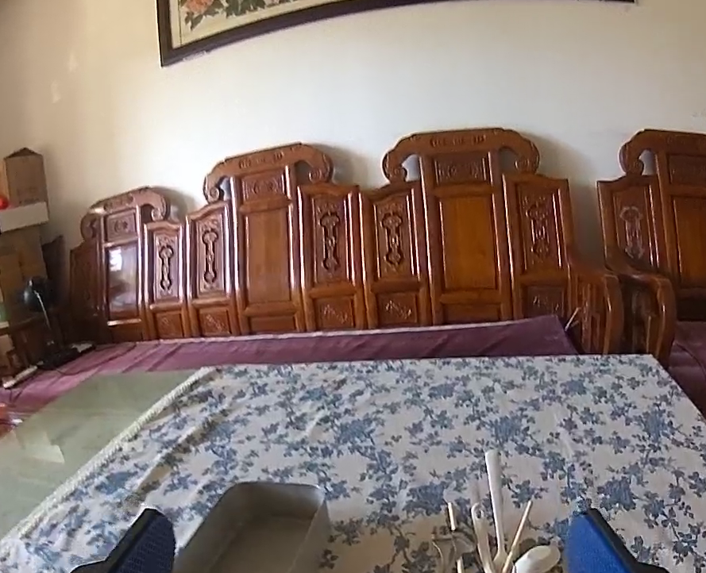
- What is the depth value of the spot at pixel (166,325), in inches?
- The camera is 74.2 in from the spot at pixel (166,325).
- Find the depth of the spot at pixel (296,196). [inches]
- Somewhere near 68.3 in.
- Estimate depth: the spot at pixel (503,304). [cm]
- 153.5 cm from the camera.
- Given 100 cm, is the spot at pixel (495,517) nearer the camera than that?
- yes
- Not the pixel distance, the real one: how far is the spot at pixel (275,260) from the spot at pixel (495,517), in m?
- That's roughly 1.402 m.
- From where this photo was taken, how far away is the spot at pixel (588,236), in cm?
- It's about 153.9 cm away.
